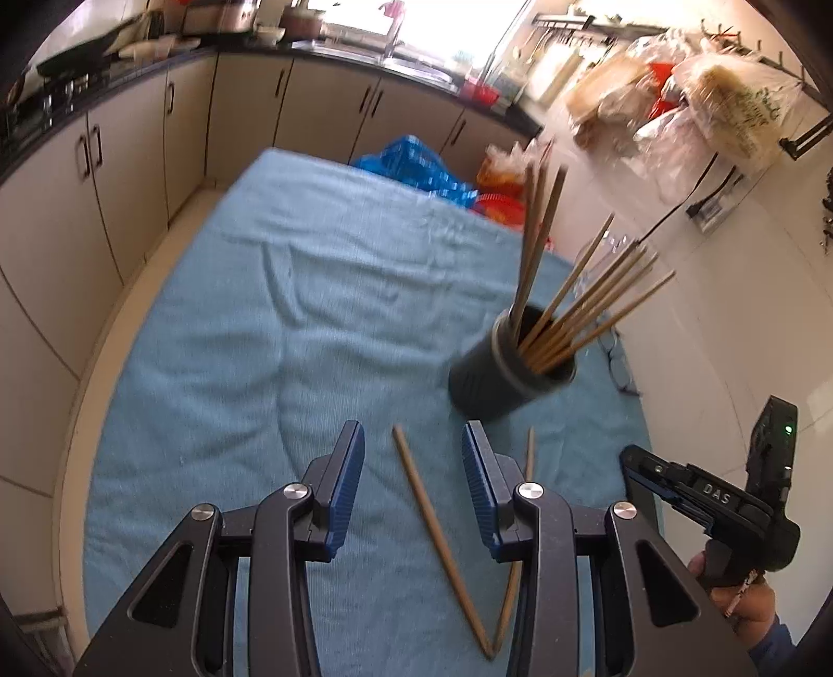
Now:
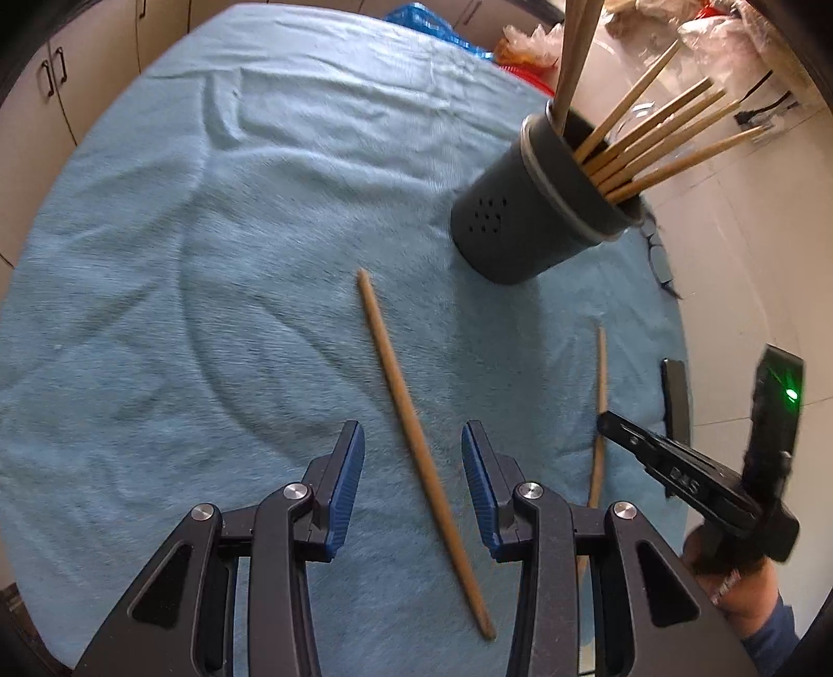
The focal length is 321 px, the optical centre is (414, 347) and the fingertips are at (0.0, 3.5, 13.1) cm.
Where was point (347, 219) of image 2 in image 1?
[383, 387]
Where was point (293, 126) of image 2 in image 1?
[337, 311]
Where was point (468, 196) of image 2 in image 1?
[459, 369]
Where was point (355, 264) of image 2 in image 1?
[391, 419]
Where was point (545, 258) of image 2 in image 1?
[509, 407]
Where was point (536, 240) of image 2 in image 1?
[502, 399]
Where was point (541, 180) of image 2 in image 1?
[501, 367]
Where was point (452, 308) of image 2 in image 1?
[451, 443]
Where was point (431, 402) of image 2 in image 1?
[441, 502]
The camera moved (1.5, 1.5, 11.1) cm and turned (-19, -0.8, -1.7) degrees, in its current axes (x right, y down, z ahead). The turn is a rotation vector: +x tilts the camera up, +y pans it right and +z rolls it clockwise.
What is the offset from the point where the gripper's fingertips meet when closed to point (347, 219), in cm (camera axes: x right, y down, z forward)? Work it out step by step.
In image 1: (383, 387)
Lens distortion: too large to triangulate
Depth ≈ 17.0 cm
Right of the camera ≈ -3.8 cm
Down from the camera ≈ -7.3 cm
From the fingertips = (right, down, depth) − fingertips = (-3.8, -7.3, 17.0) − (0.0, 3.5, 13.1) = (-3.8, -10.8, 3.9) cm
Between the fingers? no
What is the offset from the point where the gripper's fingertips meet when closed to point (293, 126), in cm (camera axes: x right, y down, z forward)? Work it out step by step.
In image 1: (337, 311)
Lens distortion: too large to triangulate
Depth ≈ 16.9 cm
Right of the camera ≈ -8.3 cm
Down from the camera ≈ -15.1 cm
From the fingertips = (right, down, depth) − fingertips = (-8.3, -15.1, 16.9) − (0.0, 3.5, 13.1) = (-8.3, -18.6, 3.8) cm
Between the fingers? no
